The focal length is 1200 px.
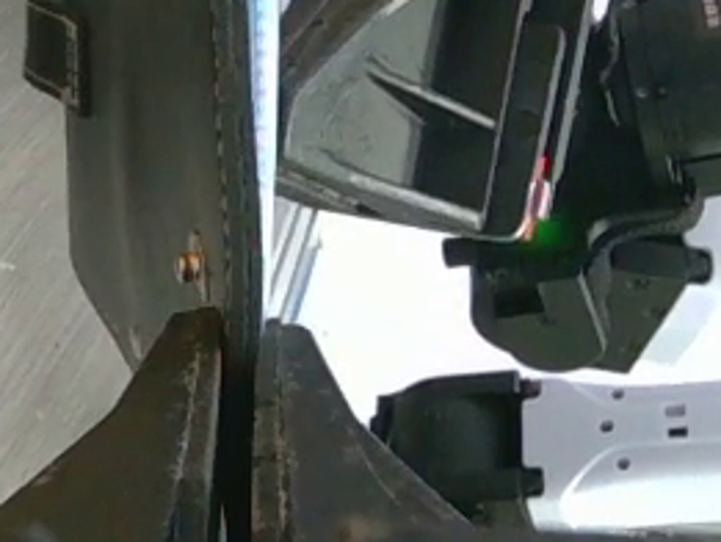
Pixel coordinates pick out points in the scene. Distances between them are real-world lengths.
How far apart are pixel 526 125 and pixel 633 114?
0.09m

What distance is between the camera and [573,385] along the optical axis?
559mm

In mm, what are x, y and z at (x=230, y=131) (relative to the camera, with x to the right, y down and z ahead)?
(-14, -15, 127)

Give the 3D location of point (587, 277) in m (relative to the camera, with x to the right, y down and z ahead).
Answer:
(0.070, 0.001, 0.383)

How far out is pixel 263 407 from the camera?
0.11m

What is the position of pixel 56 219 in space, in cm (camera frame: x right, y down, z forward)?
(-9.6, -1.6, 36.8)

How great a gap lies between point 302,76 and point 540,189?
0.285 feet

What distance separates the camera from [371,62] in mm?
233

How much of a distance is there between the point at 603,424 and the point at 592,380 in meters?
0.03

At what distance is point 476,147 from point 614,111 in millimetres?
108

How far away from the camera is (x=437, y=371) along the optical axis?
0.92 meters

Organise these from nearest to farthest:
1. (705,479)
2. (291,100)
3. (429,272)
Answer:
(291,100), (705,479), (429,272)

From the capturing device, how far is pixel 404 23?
24.8 cm

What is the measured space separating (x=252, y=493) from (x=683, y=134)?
0.28m

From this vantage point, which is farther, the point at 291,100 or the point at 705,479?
the point at 705,479

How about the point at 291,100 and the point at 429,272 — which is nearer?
the point at 291,100

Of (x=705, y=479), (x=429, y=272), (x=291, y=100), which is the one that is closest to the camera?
(x=291, y=100)

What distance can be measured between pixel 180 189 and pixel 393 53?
4.17 inches

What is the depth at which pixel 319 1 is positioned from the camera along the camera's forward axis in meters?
0.23

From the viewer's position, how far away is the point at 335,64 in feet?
0.71

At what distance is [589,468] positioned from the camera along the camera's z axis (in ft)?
1.75

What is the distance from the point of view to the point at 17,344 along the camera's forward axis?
0.34 metres
